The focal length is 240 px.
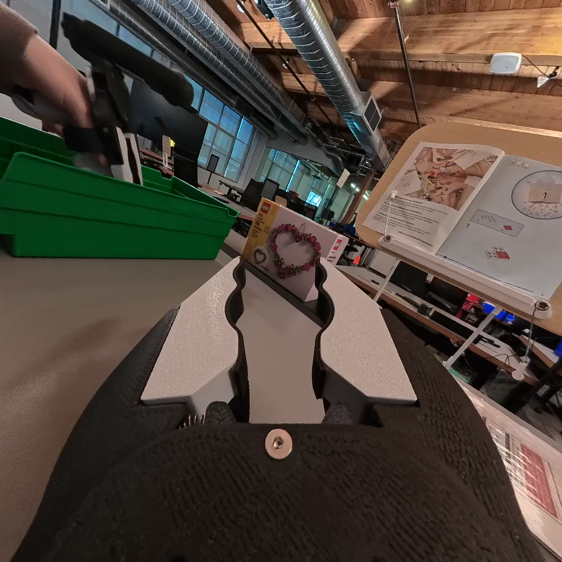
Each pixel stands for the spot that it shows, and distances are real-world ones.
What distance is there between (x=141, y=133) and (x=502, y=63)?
215.14 inches

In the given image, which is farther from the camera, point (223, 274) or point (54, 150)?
point (54, 150)

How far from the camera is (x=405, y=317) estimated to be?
5.084 feet

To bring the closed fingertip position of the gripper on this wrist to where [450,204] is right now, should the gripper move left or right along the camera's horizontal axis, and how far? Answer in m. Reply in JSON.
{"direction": "right", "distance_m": 0.249}

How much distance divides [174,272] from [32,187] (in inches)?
6.43

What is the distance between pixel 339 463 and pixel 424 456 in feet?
0.060

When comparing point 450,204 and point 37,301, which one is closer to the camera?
point 37,301

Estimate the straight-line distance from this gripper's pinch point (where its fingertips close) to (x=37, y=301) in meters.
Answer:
0.208

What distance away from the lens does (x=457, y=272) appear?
0.315 meters

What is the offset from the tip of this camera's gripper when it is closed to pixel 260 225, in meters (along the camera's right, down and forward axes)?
(-0.044, -0.105, 0.352)

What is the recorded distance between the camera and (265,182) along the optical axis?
3.794m

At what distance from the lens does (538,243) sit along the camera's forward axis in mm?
295

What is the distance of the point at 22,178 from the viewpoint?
7.98 inches

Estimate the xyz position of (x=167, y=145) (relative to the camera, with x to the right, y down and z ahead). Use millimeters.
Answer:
(-1512, -1812, 3143)

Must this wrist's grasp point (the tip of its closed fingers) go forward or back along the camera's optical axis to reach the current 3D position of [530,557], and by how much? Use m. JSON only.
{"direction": "back", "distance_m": 0.114}

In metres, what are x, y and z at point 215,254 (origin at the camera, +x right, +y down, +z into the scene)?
(-0.123, -0.050, 0.444)

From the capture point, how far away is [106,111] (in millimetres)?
258

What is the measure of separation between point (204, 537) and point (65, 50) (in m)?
6.537

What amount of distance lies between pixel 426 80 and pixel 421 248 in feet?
16.066

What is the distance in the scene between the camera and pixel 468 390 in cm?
39.3

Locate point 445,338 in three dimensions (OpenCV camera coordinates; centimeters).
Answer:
(97.1, 34.0, 139.2)

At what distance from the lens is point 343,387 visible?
67mm

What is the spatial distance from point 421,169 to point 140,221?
0.429 meters

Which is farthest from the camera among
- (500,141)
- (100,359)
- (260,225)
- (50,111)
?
(260,225)

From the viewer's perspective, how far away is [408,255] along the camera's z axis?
0.354 m

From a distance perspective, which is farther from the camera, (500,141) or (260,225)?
(260,225)

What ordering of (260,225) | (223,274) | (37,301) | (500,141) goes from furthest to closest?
(260,225), (500,141), (37,301), (223,274)
